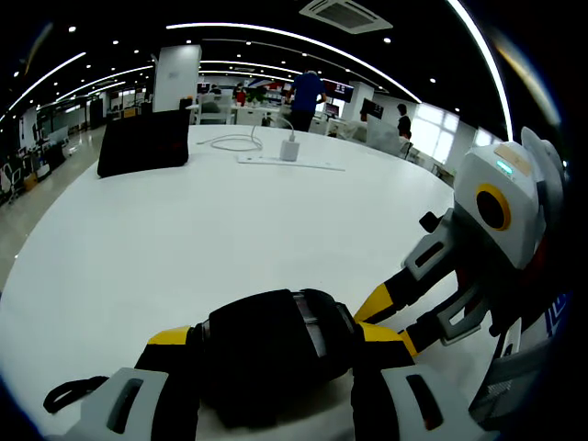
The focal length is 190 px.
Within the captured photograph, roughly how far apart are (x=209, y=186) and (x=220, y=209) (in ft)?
0.242

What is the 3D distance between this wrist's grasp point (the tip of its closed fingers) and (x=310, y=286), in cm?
7.4

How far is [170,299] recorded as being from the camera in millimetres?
143

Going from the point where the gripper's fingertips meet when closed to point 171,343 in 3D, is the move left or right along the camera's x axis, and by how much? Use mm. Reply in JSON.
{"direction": "left", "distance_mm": 56}

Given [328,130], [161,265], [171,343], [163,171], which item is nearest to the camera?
[171,343]

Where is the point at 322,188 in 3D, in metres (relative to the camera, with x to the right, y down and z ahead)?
(0.077, -0.088, 0.378)

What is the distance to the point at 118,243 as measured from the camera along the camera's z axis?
0.564 ft

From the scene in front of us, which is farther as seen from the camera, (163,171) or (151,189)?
(163,171)

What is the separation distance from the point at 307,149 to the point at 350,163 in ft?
0.515

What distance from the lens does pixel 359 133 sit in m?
2.217

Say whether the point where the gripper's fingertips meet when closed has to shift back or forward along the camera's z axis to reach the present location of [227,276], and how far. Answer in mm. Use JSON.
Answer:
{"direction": "forward", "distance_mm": 62}

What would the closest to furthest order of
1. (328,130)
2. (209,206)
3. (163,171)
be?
(209,206)
(163,171)
(328,130)

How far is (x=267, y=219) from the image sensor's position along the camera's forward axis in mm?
261

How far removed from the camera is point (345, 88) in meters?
3.050

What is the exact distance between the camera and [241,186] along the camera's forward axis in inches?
12.69

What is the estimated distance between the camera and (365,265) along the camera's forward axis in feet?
0.730

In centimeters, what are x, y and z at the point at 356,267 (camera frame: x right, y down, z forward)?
(8.4, 4.1, 21.8)

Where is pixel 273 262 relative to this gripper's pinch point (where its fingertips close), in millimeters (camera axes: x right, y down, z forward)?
(-15, -28, 87)

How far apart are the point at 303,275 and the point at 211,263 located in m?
0.093

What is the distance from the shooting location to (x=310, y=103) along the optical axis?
96.10 inches

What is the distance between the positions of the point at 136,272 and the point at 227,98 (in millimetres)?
3002

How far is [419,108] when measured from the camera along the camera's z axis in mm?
3812

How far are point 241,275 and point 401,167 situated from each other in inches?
42.07

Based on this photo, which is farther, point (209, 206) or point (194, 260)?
point (209, 206)

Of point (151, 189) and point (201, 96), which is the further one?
point (201, 96)

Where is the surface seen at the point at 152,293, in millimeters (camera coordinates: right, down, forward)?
(-118, 54, 141)
